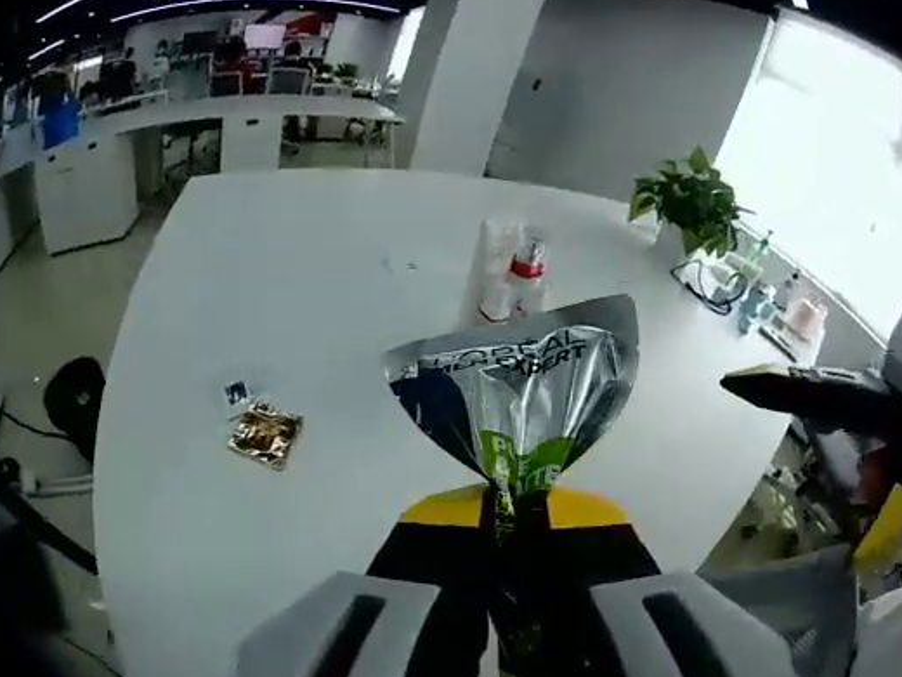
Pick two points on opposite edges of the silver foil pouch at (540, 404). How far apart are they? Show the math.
Actual size ≈ 7.4 cm
Opposite edges: (424, 432), (632, 383)
Apparent size = √((632 - 424)² + (432 - 383)²) = 214 px
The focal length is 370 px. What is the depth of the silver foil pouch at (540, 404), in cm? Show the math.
Distance = focal length × actual size / apparent size = 370 × 7.4 / 214 = 12.8 cm
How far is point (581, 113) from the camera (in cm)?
278.0
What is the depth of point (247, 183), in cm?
69.1
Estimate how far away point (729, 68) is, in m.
1.773
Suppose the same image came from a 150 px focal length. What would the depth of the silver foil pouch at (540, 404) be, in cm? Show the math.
Distance = focal length × actual size / apparent size = 150 × 7.4 / 214 = 5.2 cm
